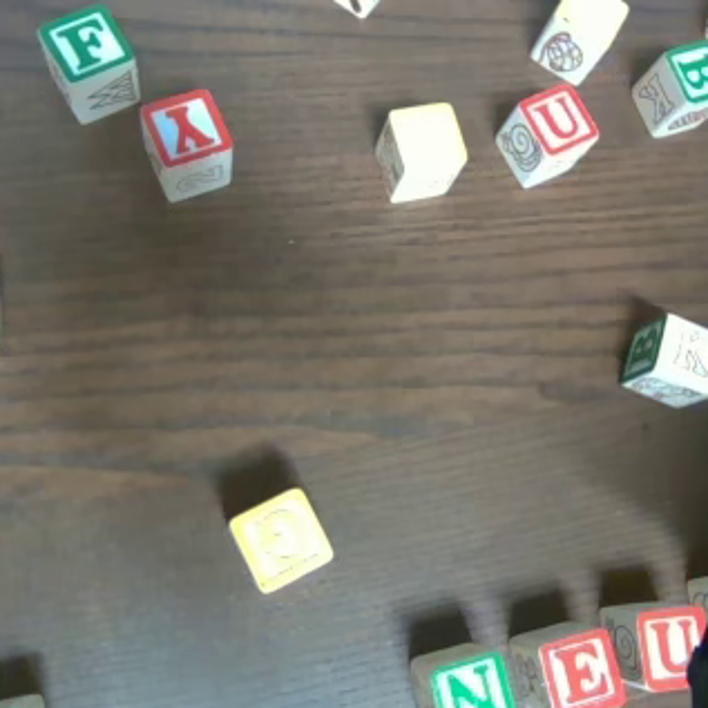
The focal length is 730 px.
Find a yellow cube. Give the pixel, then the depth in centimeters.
(278,539), 27.0 centimetres
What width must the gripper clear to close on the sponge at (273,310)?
I can't see the sponge here.
